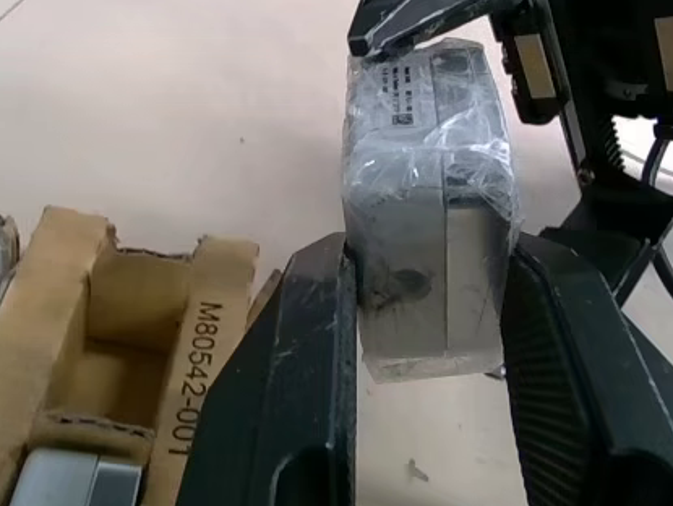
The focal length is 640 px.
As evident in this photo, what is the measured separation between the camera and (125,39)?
301 millimetres

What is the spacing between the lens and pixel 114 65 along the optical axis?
0.288 meters

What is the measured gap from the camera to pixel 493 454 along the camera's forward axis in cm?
22.4

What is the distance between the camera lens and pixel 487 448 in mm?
225

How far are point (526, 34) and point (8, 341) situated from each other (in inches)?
5.73

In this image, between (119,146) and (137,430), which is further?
(119,146)

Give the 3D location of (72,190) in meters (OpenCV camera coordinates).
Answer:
(-0.096, -0.023, 0.238)

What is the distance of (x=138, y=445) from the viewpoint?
0.483 ft

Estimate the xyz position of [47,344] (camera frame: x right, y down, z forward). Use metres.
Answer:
(-0.069, 0.022, 0.158)

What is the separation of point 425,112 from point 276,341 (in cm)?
4.1

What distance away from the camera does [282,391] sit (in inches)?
2.55

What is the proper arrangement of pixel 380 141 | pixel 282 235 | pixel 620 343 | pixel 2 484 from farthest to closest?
pixel 282 235 > pixel 2 484 > pixel 380 141 > pixel 620 343

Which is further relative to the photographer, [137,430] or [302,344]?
[137,430]

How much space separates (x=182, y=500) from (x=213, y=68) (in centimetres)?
27.6

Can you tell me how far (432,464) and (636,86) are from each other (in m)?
0.134

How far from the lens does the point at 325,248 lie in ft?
0.319

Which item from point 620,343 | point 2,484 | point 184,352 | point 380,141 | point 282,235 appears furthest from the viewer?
point 282,235

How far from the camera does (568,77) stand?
0.156m

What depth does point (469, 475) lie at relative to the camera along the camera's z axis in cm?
21.6

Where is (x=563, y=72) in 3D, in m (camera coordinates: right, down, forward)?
(0.057, -0.045, 0.156)

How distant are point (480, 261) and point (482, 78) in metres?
0.029

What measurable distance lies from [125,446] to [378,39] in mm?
103

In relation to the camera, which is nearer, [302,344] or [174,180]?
[302,344]
